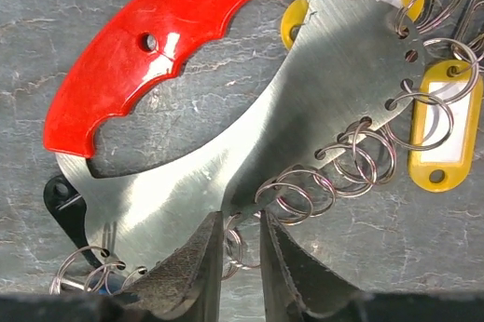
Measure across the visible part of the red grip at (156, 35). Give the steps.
Actual size ≈ 2.7 cm
Opposite edges: (129, 2), (181, 64)
Size in the image = √((181 - 129)² + (64 - 2)²) = 81 px
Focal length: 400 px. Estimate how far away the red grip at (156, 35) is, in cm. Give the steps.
Depth = focal length × actual size / size in the image = 400 × 2.7 / 81 = 13.3 cm
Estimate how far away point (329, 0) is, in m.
0.137
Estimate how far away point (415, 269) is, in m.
0.167
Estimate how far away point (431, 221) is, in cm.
16.0
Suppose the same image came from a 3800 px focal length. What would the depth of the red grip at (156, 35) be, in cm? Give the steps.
Depth = focal length × actual size / size in the image = 3800 × 2.7 / 81 = 126.7 cm
